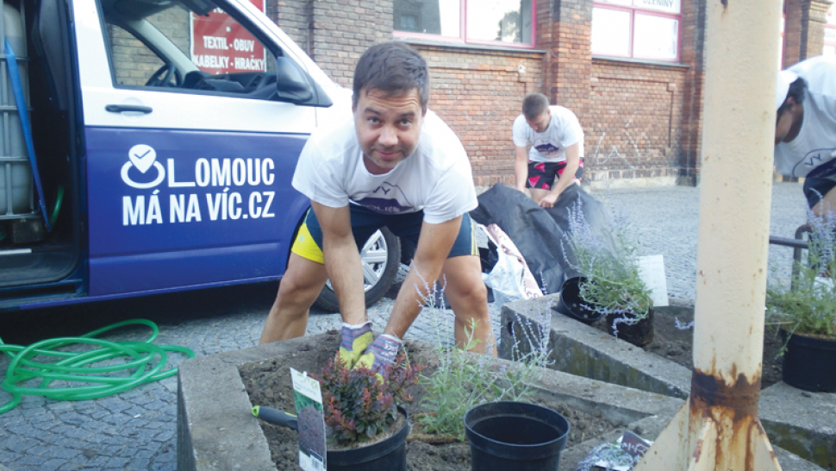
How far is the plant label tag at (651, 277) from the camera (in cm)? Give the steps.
Endpoints: (650, 255), (655, 306)
Actual size ≈ 23.2 cm
Apparent size = √((655 − 650)² + (306 − 255)²) = 51 px
Focal length ≈ 650 px
Distance from the camera = focal length × actual size / apparent size = 650 × 23.2 / 51 = 295.7 cm
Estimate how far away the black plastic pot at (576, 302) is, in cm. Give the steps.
Endpoints: (583, 276), (583, 322)
Actual size ≈ 22.3 cm
Apparent size = 322 − 276 = 46 px
Distance from the camera = focal length × actual size / apparent size = 650 × 22.3 / 46 = 315.1 cm
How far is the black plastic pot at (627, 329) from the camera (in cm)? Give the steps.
Endpoints: (608, 327), (653, 327)
Actual size ≈ 20.4 cm
Apparent size = 653 − 608 = 45 px
Distance from the camera = focal length × actual size / apparent size = 650 × 20.4 / 45 = 294.7 cm
